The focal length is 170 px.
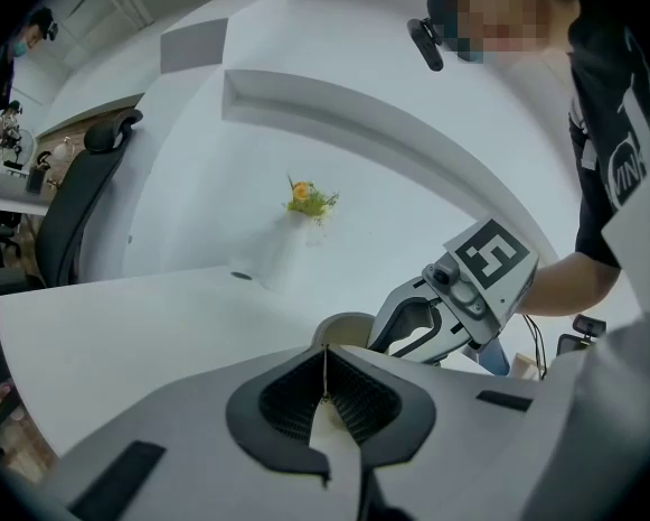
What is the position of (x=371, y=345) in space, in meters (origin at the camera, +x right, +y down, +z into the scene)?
(0.053, 0.096, 0.175)

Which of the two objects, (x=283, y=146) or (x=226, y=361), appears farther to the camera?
(x=283, y=146)

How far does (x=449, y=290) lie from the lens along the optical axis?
152 mm

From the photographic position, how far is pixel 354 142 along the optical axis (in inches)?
23.97

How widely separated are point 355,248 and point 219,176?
0.604 m

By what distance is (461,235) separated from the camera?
0.147m

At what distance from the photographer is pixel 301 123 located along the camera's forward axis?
1.921 ft

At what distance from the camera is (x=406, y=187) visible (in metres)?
0.637

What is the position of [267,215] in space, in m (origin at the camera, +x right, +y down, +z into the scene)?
(-0.208, -0.164, 0.587)

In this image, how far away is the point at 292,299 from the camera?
46.8 centimetres

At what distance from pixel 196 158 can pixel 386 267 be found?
0.885 metres

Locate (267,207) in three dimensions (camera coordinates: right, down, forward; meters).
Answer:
(-0.209, -0.193, 0.586)

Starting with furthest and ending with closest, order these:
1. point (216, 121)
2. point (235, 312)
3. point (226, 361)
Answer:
point (216, 121) > point (235, 312) > point (226, 361)

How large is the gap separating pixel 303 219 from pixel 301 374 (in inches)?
17.21

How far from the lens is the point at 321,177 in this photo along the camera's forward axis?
1.975 ft

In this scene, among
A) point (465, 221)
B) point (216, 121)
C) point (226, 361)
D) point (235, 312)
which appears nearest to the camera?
point (226, 361)

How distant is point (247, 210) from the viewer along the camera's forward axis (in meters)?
0.579

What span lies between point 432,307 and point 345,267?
0.459 metres

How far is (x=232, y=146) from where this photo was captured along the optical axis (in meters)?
0.562

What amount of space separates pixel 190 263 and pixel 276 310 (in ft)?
1.571

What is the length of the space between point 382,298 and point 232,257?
59.3 centimetres

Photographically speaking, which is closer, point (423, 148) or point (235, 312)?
point (235, 312)

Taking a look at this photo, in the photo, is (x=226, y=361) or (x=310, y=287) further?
(x=310, y=287)
